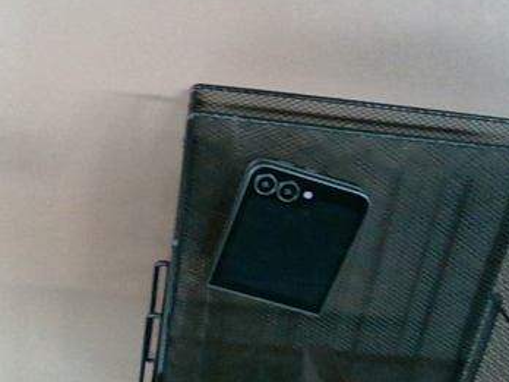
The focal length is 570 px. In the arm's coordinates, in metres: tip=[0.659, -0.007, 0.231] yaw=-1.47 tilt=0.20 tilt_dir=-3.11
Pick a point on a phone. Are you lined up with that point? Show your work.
Phone: at (294, 224)
Spot straight below the gripper: (164, 134)
Gap right in the picture: about 0.075 m
Gap up in the picture: about -0.031 m
Picture right, in the arm's axes = (cos(yaw), sin(yaw)) = (cos(-1.47), sin(-1.47)) = (0.101, -0.995)
Picture up, in the arm's axes = (-sin(yaw), cos(yaw)) = (0.995, 0.101)
Move = gap right * picture right + gap up * picture up = 0.075 * (0.101, -0.995) + (-0.031) * (0.995, 0.101) = (-0.023, -0.078) m
New position = tip + move = (0.659, -0.007) + (-0.023, -0.078) = (0.636, -0.085) m
Length of the move = sqrt((-0.023)^2 + (-0.078)^2) = 0.081 m
Lined up (within 0.02 m)? 0.081 >= 0.02, so no
